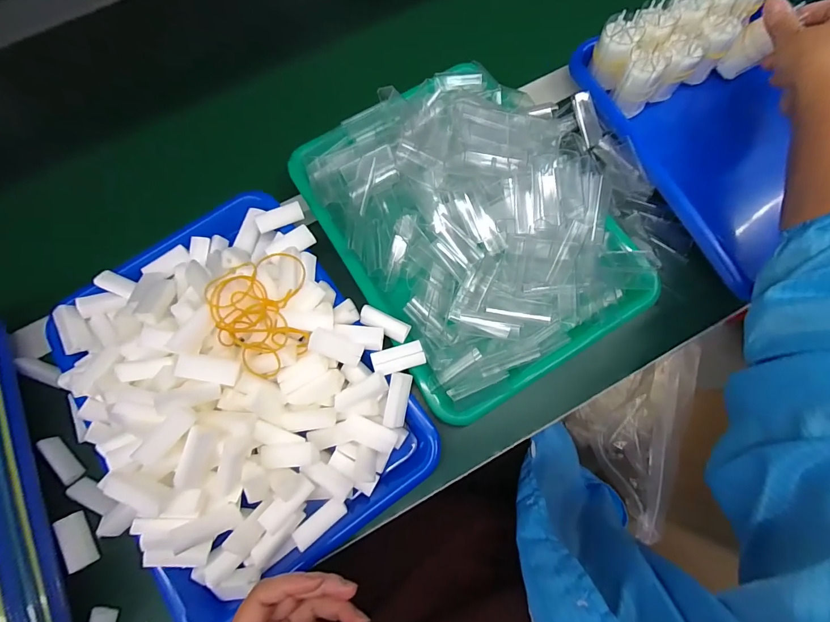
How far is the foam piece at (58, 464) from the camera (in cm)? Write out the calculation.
Edges: (45, 438), (77, 480)
Physical span: about 4.9 cm
Span in the image = sqrt((77 - 45)^2 + (480 - 438)^2) = 53 px
Focal length: about 380 px
Depth = focal length * physical span / span in the image = 380 * 4.9 / 53 = 35.1 cm
